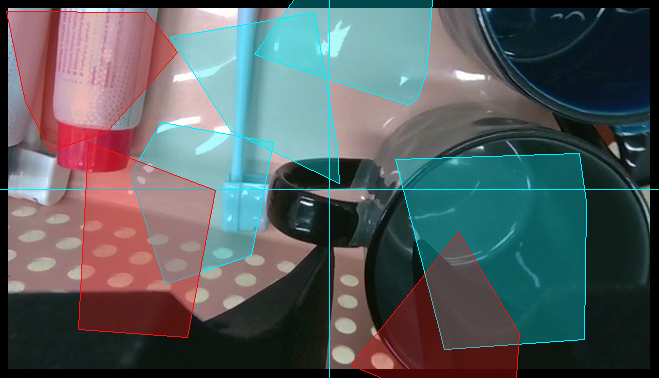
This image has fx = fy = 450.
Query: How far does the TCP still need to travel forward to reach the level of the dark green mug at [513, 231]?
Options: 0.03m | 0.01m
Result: 0.03m
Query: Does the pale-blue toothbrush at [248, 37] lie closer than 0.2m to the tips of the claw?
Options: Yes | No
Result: Yes
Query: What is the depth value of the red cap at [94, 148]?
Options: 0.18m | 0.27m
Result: 0.18m
